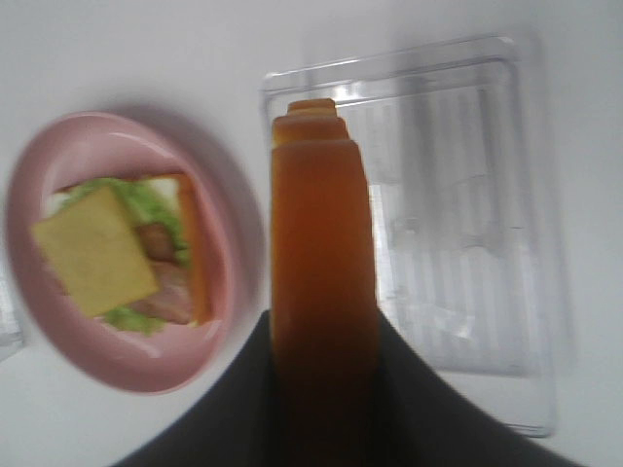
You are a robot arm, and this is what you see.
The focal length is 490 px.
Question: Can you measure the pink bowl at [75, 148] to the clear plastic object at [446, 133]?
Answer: 27.1 cm.

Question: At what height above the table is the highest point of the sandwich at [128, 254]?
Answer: 3.8 cm.

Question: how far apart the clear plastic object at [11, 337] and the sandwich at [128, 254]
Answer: 20.7 cm.

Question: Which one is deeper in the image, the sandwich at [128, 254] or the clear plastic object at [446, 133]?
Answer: The sandwich.

